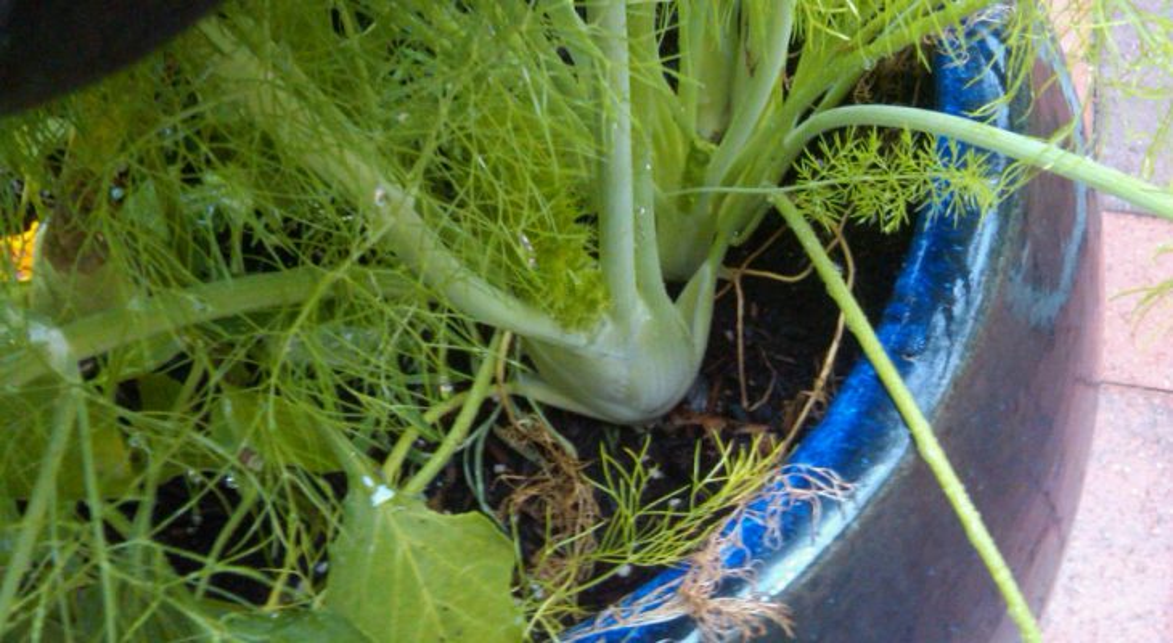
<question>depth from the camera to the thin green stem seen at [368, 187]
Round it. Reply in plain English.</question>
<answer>Close to 76 centimeters.</answer>
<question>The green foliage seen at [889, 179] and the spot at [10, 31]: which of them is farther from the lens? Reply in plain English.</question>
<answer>That would be the green foliage seen at [889, 179].</answer>
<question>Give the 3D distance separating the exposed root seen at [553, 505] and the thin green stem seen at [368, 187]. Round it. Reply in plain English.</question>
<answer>Just about 21 centimeters.</answer>
